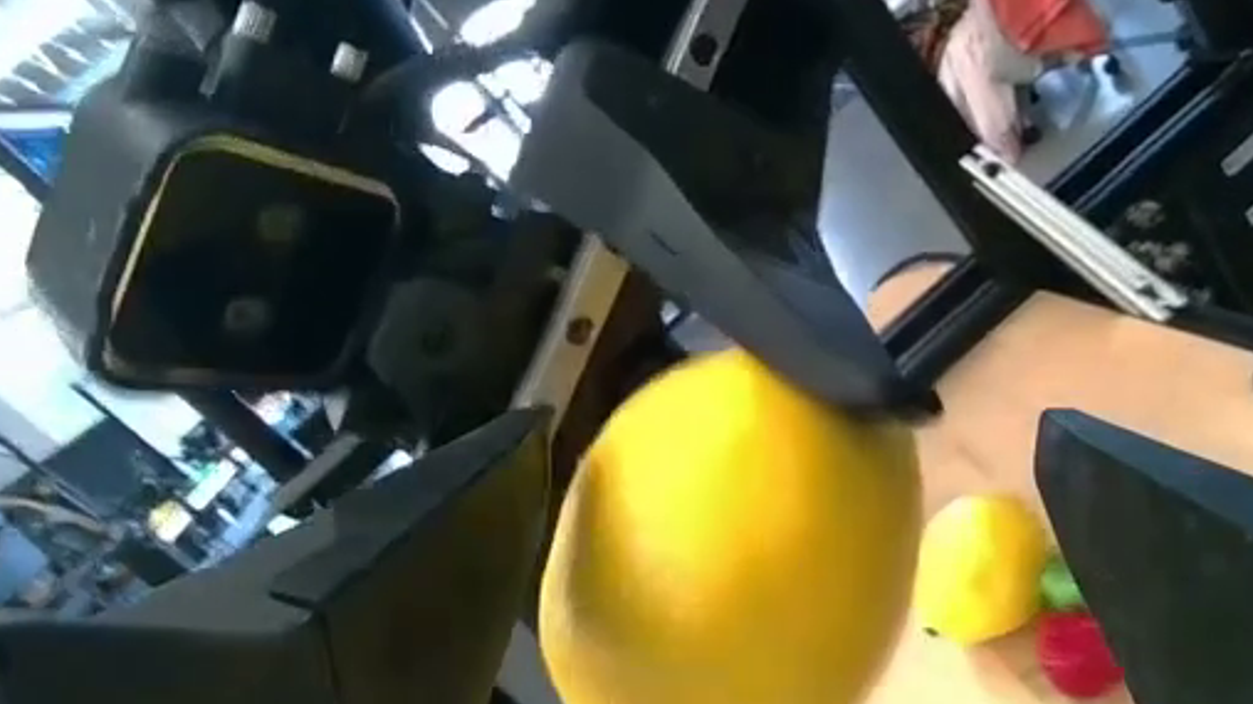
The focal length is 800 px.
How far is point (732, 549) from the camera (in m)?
0.098
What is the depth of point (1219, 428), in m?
0.356
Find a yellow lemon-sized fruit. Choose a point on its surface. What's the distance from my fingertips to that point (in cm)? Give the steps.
Where the fingertips would meet: pixel (809, 450), depth ≈ 11.0 cm
Yellow lemon-sized fruit: pixel (984, 539), depth ≈ 33.4 cm
Ahead = object depth - fingertip depth = 33.4 - 11.0 = 22.4 cm
Right of the fingertips ≈ 9.4 cm
Down from the fingertips ≈ 7.7 cm
Straight-line distance = √(ahead² + right² + down²) = √(22.4² + 9.4² + 7.7²) = 25.5 cm
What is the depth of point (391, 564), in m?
0.063
